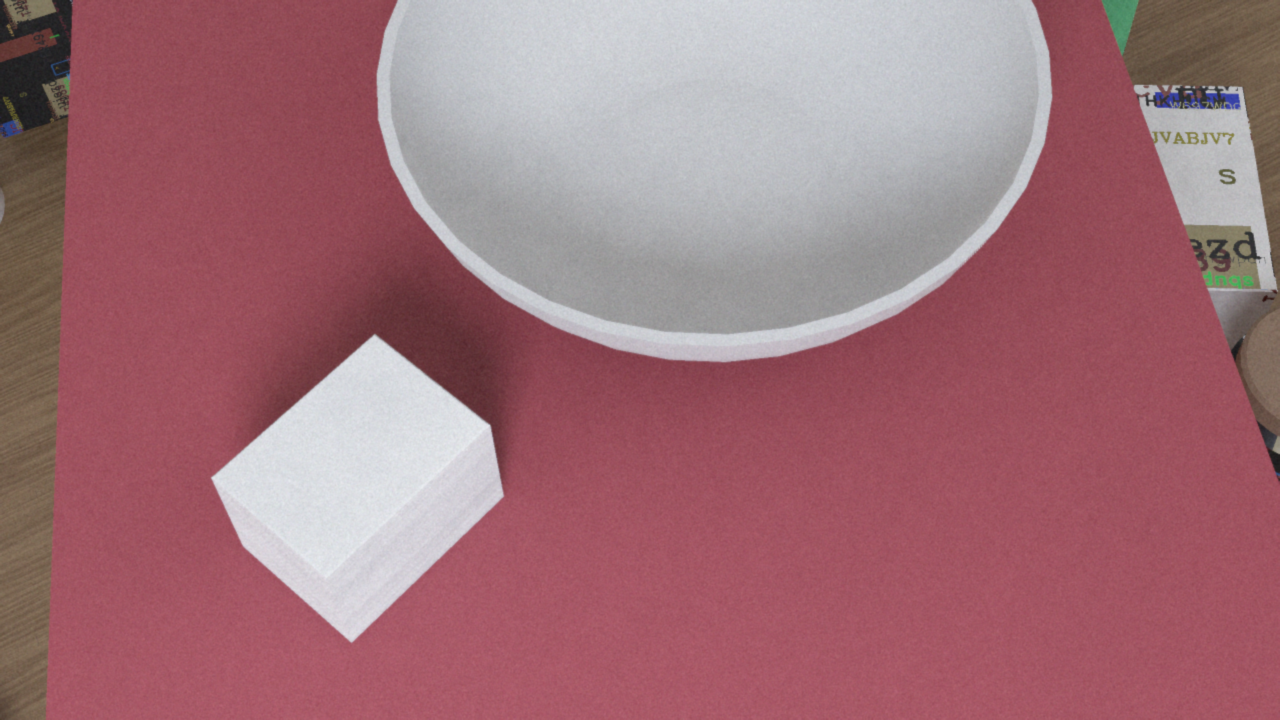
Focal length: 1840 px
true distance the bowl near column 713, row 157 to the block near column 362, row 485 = 5.4in
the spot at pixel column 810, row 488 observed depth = 16.8in
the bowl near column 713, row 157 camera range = 18.7in
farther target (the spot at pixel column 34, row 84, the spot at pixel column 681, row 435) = The spot at pixel column 34, row 84
